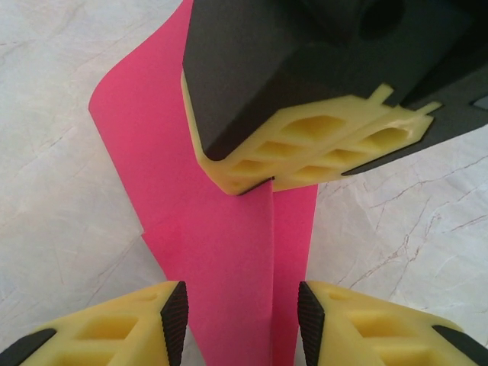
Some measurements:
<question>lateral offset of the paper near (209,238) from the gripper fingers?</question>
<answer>Left by 1.3 cm.</answer>
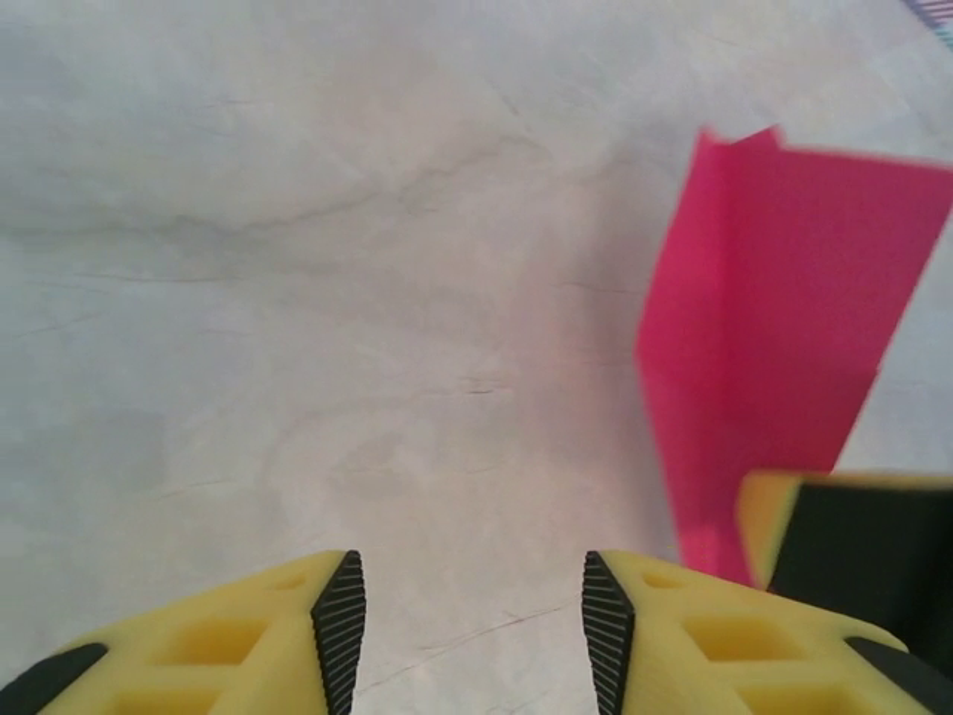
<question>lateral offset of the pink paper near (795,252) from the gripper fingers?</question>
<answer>Right by 11.4 cm.</answer>
